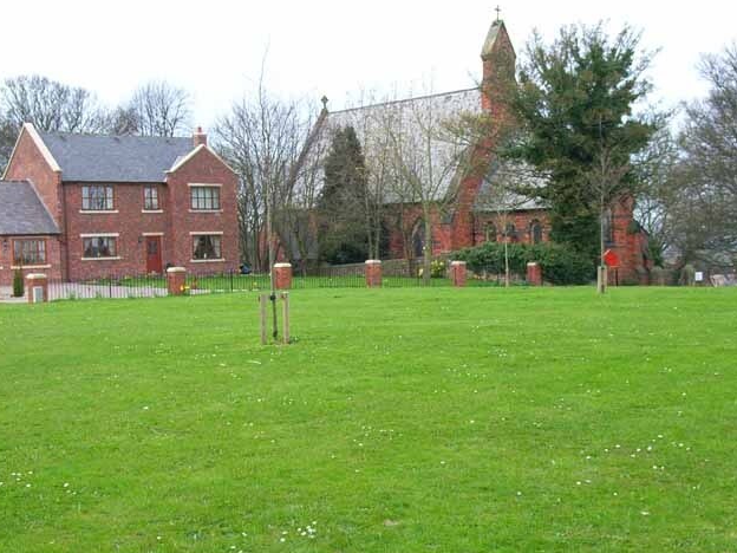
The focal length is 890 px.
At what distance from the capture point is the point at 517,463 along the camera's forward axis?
27.7 ft

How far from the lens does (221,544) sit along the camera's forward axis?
6662 millimetres

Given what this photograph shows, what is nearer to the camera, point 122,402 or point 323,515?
point 323,515

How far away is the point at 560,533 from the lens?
668 centimetres

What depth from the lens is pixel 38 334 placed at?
19.2m

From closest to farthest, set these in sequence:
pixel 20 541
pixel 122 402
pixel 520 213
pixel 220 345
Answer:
pixel 20 541 → pixel 122 402 → pixel 220 345 → pixel 520 213

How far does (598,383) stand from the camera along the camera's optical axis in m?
11.9

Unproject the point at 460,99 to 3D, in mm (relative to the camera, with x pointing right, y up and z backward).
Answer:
(5563, 10733, -54332)

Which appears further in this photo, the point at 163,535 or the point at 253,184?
the point at 253,184

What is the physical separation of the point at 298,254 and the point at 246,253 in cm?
635

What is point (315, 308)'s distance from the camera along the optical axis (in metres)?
24.3

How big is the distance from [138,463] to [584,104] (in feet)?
116

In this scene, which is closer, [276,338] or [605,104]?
[276,338]

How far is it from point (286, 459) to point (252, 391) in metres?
3.38

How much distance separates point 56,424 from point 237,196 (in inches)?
1838

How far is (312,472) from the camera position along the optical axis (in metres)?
8.31

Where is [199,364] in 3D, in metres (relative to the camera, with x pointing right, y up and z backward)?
(-2.74, -1.42, -14.42)

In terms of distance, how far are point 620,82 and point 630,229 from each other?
9900 millimetres

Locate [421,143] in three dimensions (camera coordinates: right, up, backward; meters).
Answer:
(3.18, 8.03, -54.03)

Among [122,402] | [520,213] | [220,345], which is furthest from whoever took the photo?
[520,213]

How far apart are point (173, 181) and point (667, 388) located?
43.0 meters

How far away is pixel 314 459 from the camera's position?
8751 mm

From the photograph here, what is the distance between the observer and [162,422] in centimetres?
1045
